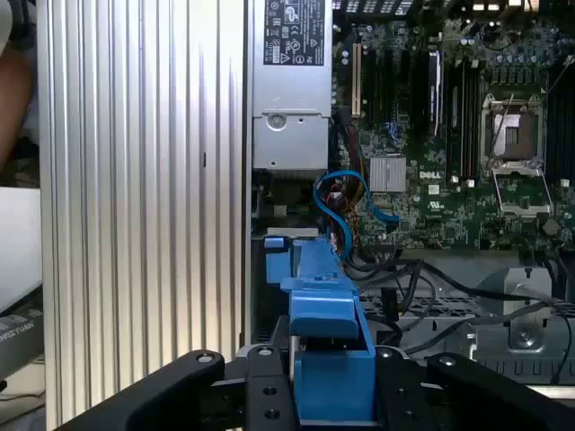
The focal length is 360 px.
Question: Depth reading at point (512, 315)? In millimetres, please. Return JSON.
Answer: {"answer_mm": 330}

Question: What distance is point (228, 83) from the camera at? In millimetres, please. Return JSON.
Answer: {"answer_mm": 458}

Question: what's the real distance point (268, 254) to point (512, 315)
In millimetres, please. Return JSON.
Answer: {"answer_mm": 237}

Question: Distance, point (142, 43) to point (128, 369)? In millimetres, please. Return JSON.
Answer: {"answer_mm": 422}

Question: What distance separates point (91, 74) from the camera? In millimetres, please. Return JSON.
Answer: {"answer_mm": 453}

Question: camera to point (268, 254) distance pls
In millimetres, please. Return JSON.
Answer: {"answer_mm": 309}

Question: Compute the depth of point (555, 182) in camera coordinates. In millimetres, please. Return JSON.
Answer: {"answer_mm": 438}

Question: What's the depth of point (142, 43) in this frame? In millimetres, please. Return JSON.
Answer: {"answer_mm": 454}

